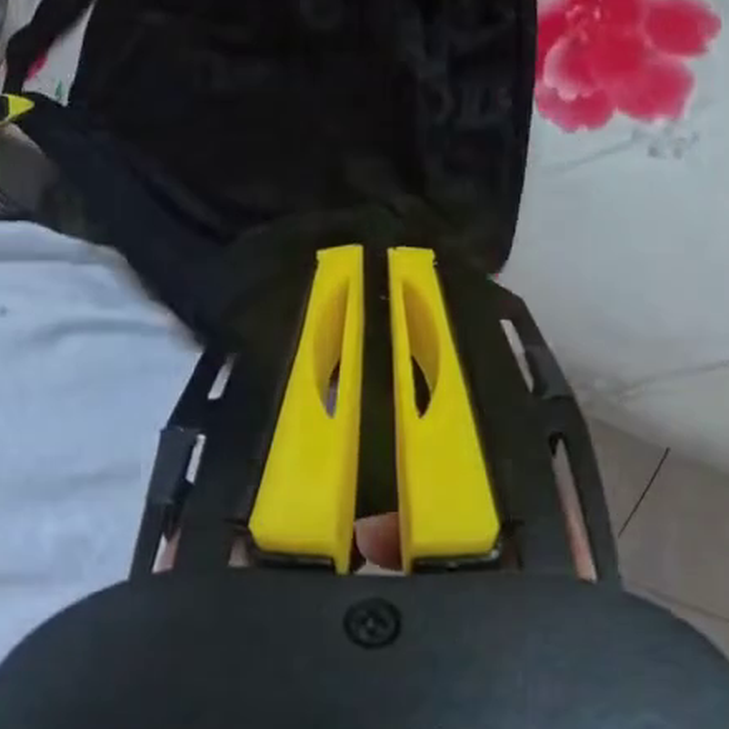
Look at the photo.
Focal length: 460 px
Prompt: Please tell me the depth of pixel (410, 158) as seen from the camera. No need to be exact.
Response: 9 inches

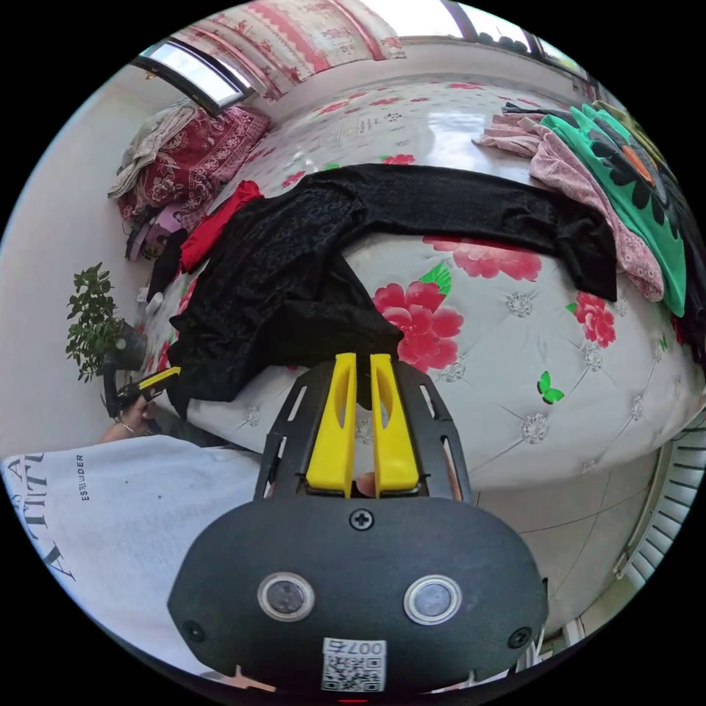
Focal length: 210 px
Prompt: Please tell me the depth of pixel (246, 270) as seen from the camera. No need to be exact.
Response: 15 inches

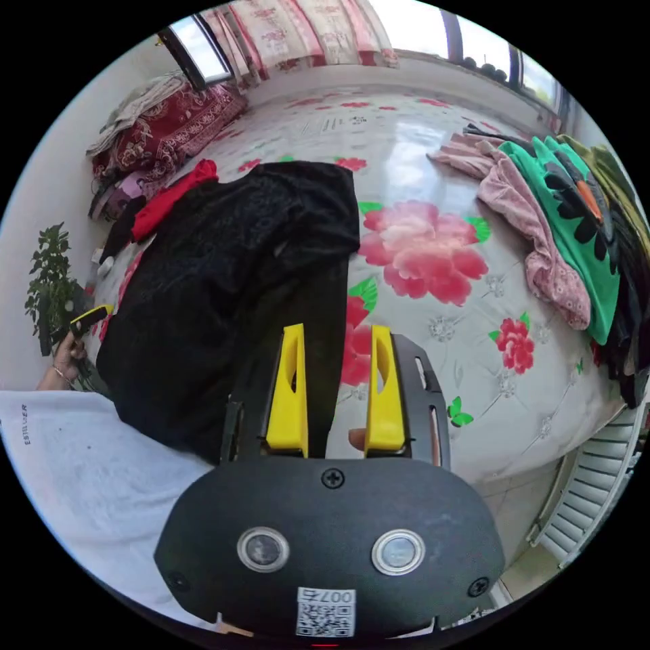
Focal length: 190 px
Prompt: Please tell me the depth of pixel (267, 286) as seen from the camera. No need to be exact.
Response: 10 inches

